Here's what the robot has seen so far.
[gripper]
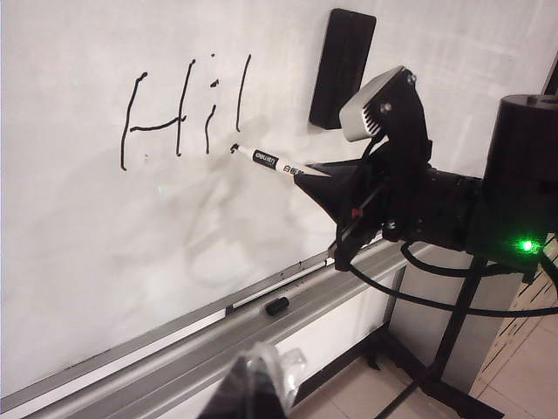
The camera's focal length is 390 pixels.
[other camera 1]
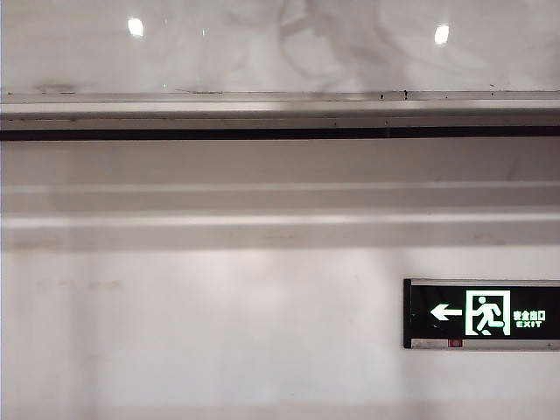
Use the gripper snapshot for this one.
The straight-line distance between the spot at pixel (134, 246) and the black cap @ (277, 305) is 23.8cm.
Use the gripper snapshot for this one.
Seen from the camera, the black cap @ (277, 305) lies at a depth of 55.0cm.
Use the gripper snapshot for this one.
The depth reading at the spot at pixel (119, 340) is 42.0cm.
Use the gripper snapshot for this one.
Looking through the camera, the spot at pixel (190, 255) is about 43.3cm away.
